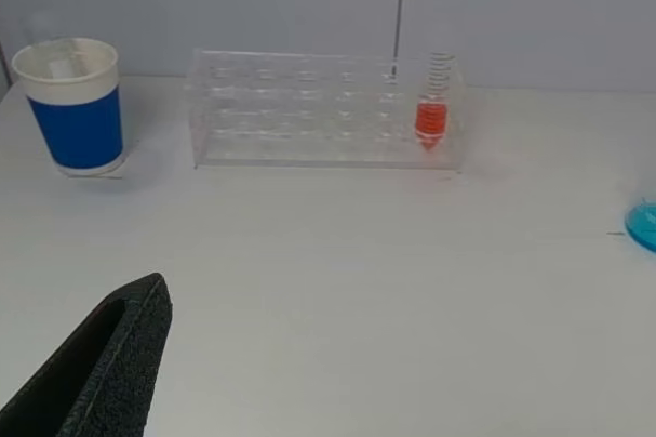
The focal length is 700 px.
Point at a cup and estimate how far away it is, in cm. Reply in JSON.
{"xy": [65, 67], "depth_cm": 57.4}
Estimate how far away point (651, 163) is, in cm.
68.2
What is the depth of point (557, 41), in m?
0.745
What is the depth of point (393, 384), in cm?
45.7
